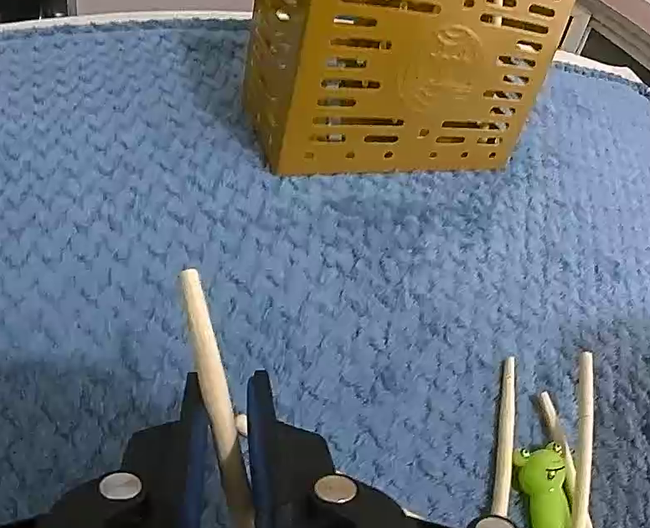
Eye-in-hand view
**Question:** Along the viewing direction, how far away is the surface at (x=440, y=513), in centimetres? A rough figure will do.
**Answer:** 16 centimetres

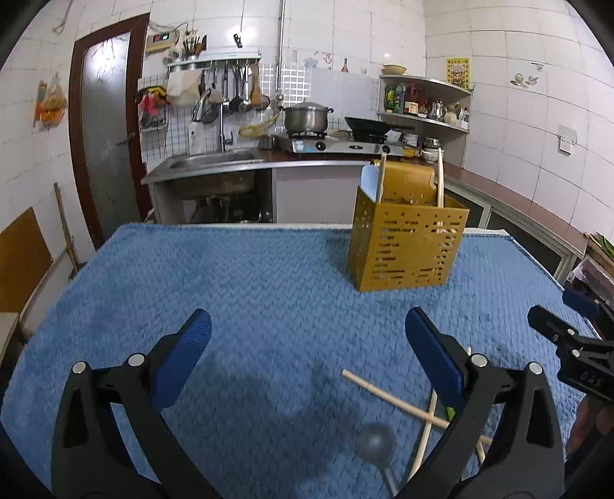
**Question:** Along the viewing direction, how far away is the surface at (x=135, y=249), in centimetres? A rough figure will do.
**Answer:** 37 centimetres

